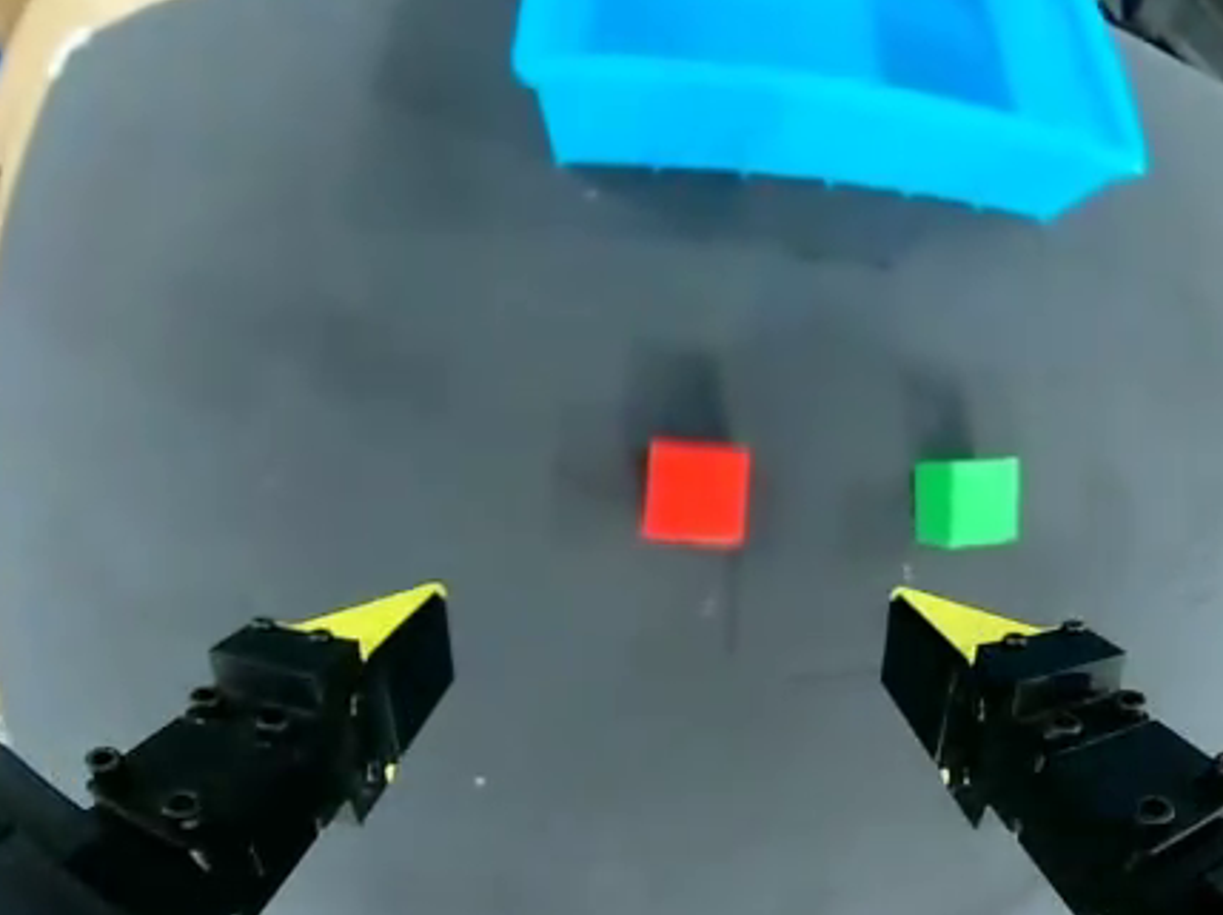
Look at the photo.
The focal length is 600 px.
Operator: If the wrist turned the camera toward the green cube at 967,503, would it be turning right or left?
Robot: right
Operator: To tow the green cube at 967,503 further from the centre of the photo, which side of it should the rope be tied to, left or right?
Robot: right
